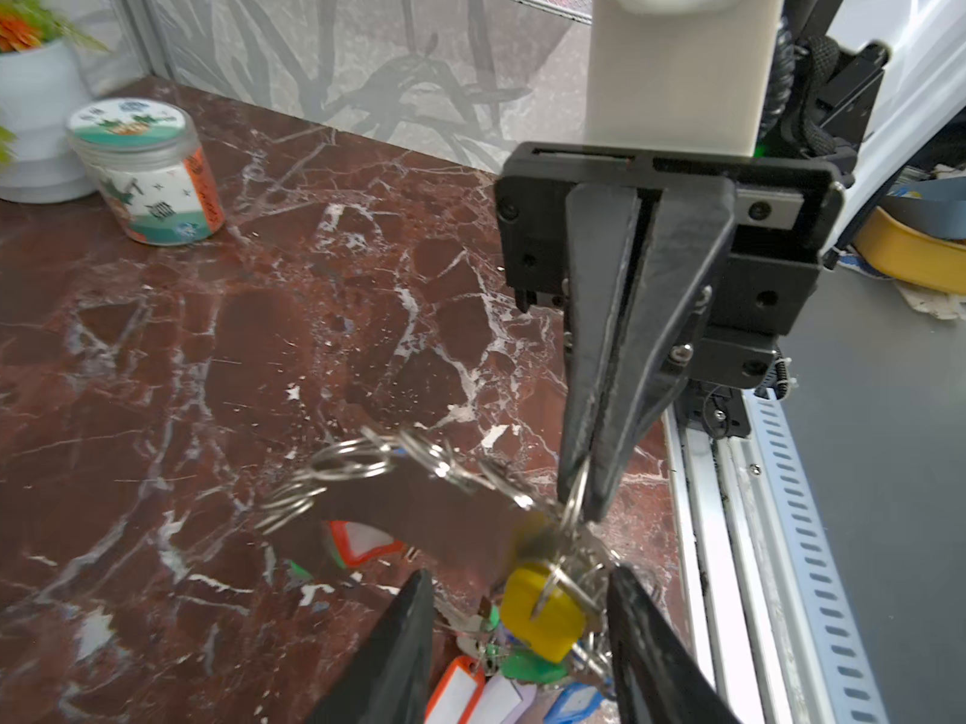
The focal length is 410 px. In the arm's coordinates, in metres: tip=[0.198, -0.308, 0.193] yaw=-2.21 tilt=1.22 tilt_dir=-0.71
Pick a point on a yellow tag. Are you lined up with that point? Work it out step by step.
Yellow tag: pixel (550, 631)
Going straight down, the gripper lands at: (515, 600)
Offset right in the image: about 0.009 m
Offset up in the image: about -0.005 m
Image right, in the arm's axes = (cos(yaw), sin(yaw)) = (cos(-2.21), sin(-2.21)) = (-0.597, -0.803)
Image up, in the arm's axes = (-sin(yaw), cos(yaw)) = (0.803, -0.597)
Move = offset right * image right + offset up * image up = 0.009 * (-0.597, -0.803) + (-0.005) * (0.803, -0.597) = (-0.009, -0.004) m
New position = tip + move = (0.198, -0.308) + (-0.009, -0.004) = (0.189, -0.312) m
Distance to move = sqrt((-0.009)^2 + (-0.004)^2) = 0.010 m
Lined up (within 0.02 m)? 0.010 < 0.02, so yes
